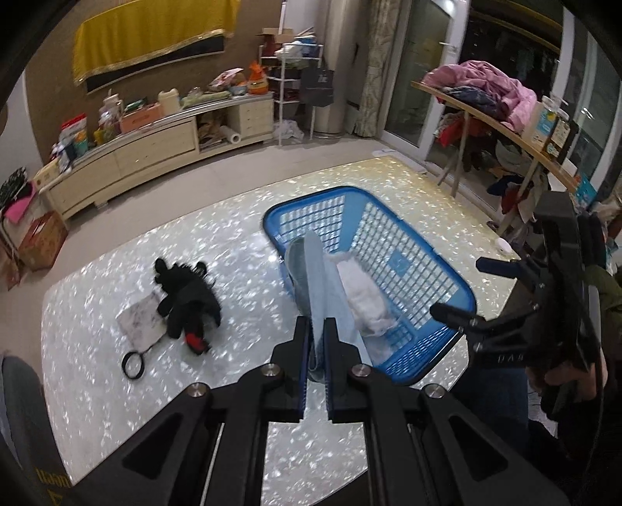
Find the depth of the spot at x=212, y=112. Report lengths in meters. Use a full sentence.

The spot at x=212, y=112 has a depth from the camera of 1.41 metres.

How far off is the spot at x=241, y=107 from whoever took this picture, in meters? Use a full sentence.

In this image, the depth of the spot at x=241, y=107 is roughly 1.33 metres.

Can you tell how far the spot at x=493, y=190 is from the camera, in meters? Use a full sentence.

From the look of it, the spot at x=493, y=190 is 0.74 metres from the camera.

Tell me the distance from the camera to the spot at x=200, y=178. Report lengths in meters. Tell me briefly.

The camera depth at the spot at x=200, y=178 is 1.32 metres.

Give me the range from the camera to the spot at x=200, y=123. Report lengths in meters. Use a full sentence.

In this image, the depth of the spot at x=200, y=123 is roughly 1.36 metres.

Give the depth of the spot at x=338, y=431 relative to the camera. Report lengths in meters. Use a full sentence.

The z-distance from the camera to the spot at x=338, y=431 is 0.26 metres.

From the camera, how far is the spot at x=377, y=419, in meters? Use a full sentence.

Measured from the camera, the spot at x=377, y=419 is 0.05 metres away.

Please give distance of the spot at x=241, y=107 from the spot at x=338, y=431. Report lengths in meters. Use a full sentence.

The segment joining the spot at x=241, y=107 and the spot at x=338, y=431 has a length of 1.75 metres.

